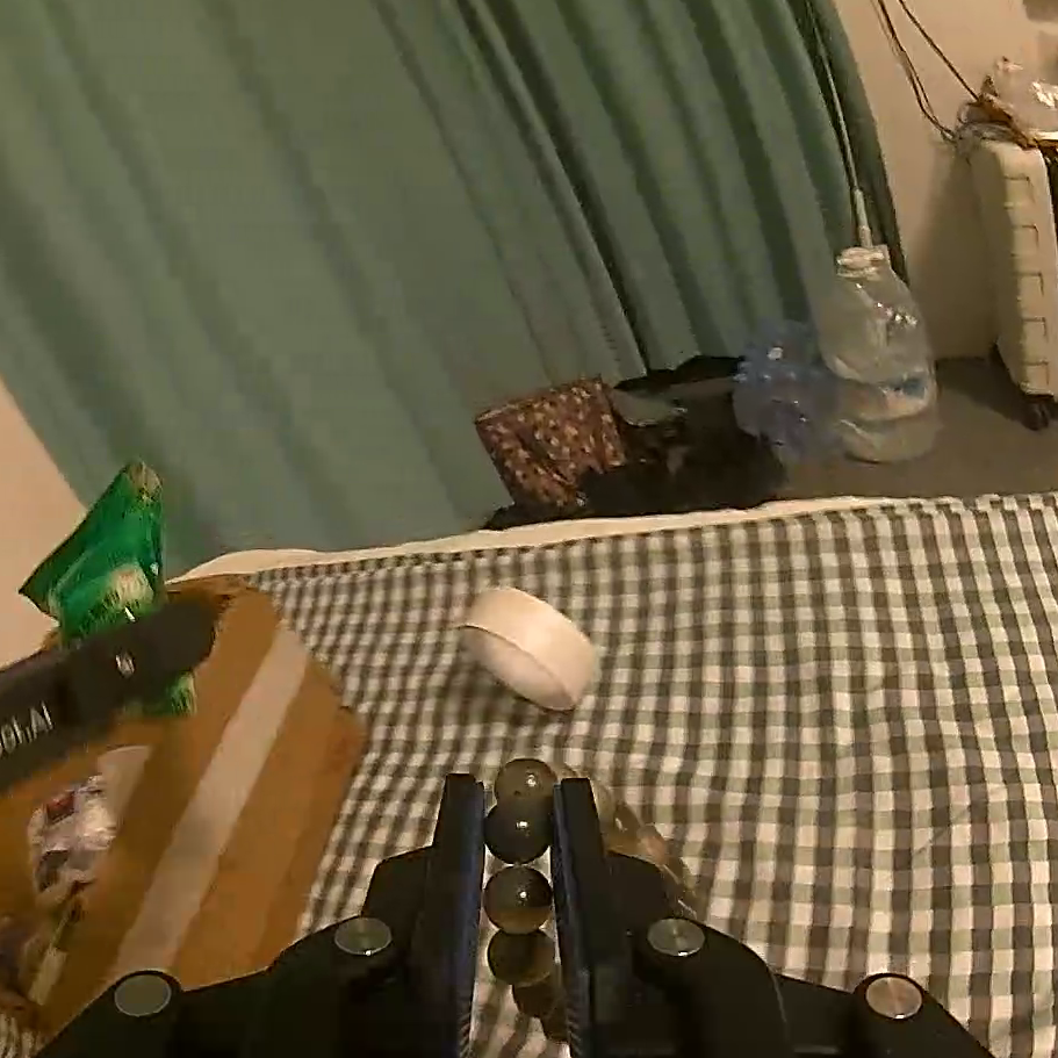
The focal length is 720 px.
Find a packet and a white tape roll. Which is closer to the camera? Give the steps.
Packet: pixel (103, 559), depth: about 20.1 cm
White tape roll: pixel (530, 646), depth: about 37.5 cm
Depths: 20.1 < 37.5
Closer: packet
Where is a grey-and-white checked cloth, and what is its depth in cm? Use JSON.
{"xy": [980, 762], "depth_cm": 28.7}
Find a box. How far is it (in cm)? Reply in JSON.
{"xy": [214, 821], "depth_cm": 31.1}
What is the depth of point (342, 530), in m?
1.126
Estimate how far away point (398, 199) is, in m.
1.278
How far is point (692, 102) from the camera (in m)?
1.477
